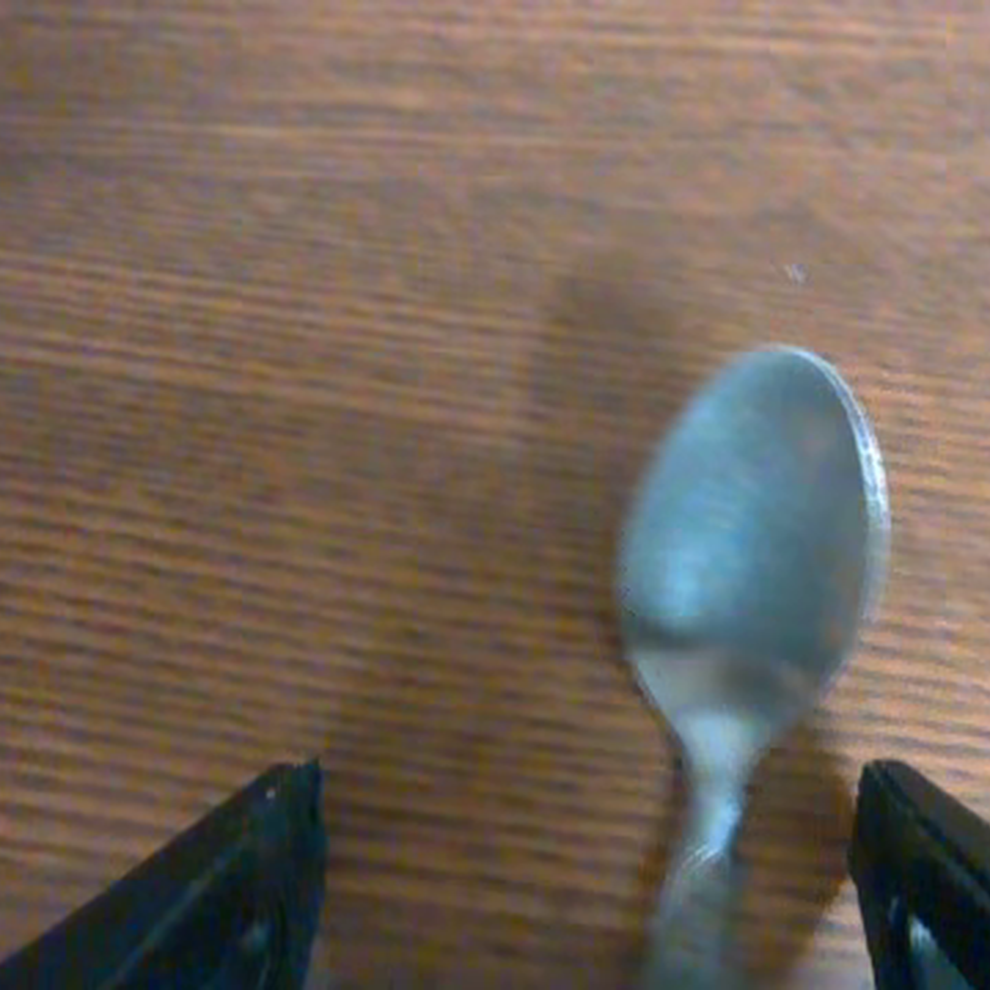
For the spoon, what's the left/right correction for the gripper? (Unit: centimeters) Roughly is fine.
right 2
